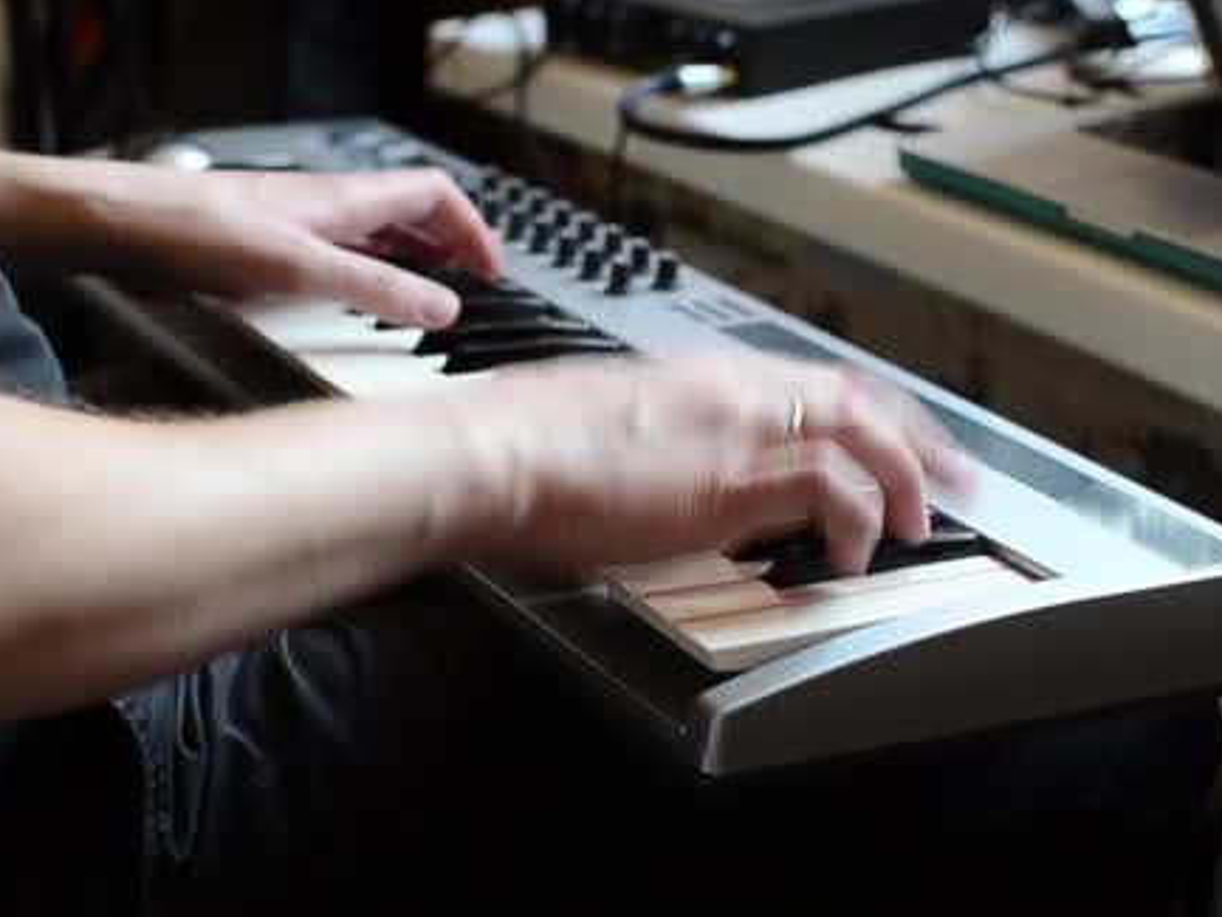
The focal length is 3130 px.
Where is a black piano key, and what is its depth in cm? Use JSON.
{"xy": [884, 557], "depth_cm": 117.8}
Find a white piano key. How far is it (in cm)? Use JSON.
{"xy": [839, 610], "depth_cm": 113.8}
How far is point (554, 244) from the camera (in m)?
1.539
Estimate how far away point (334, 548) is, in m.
1.078
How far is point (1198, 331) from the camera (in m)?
1.387
